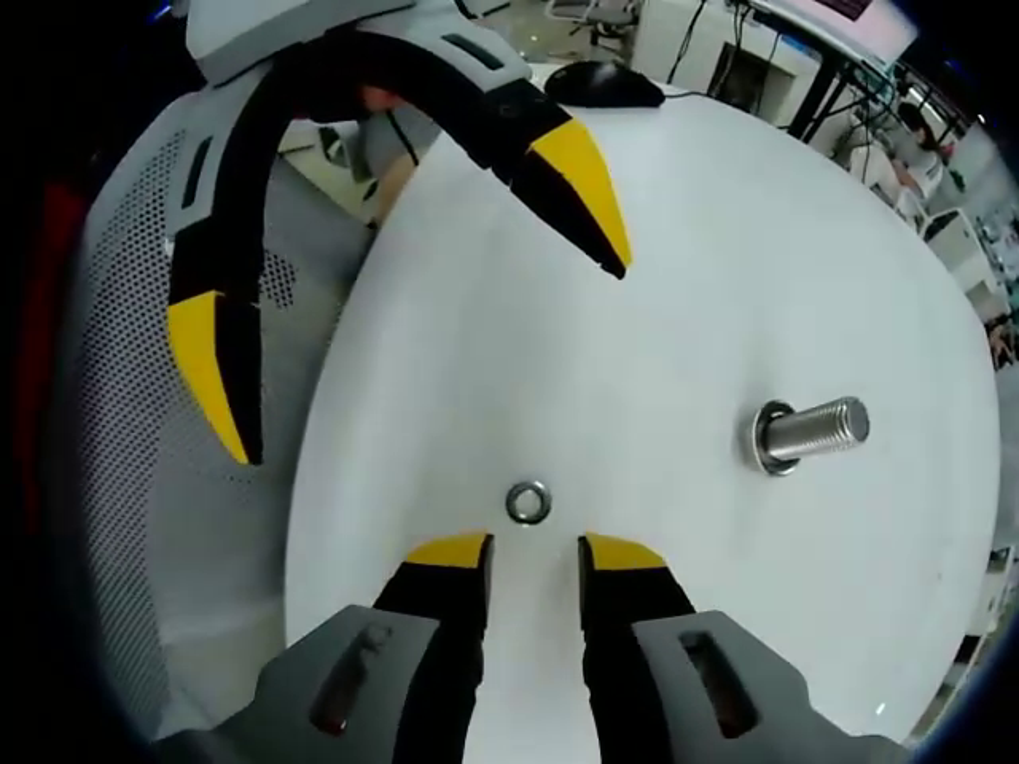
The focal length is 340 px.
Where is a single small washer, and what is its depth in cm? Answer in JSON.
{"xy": [526, 503], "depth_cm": 13.9}
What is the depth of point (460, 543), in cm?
9.5
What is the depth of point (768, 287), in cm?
16.2
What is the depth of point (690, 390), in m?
0.149
